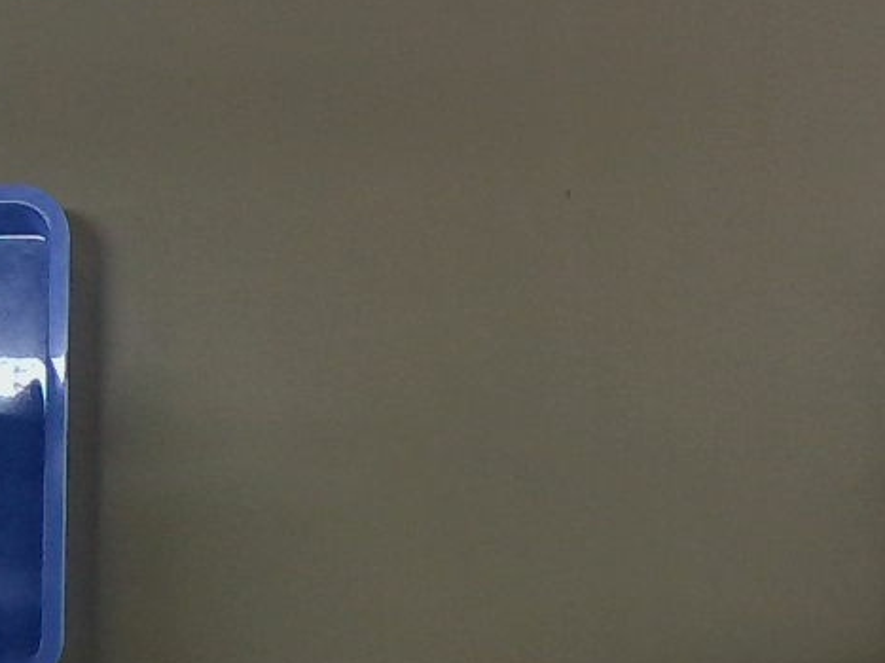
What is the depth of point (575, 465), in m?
0.86
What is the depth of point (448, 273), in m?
0.88
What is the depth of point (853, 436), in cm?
85.8
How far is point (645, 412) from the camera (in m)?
0.86
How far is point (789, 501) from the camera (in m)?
0.85
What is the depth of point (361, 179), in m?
0.88
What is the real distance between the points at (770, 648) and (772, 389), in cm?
17.1
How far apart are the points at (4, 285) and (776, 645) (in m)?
0.57
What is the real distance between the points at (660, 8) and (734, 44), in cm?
5.7
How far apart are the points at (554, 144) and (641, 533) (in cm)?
27.2
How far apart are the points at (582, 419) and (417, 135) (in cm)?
22.7
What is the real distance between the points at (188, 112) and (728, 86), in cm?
37.0
